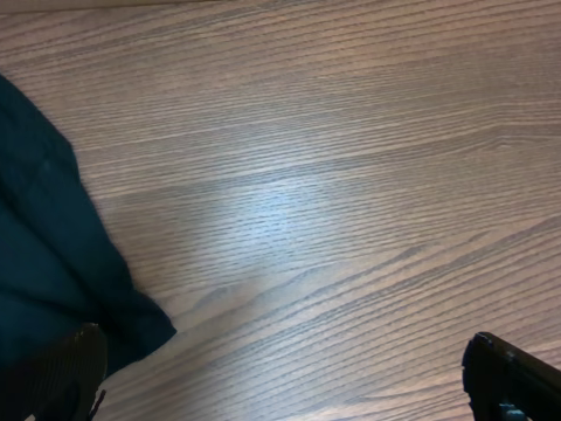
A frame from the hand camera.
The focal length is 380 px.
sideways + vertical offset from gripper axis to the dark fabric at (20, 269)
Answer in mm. left: 199 / down: 90
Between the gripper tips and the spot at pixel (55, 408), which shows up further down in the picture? the spot at pixel (55, 408)
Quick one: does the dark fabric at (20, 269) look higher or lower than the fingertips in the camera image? higher
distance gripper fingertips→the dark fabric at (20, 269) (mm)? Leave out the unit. 271
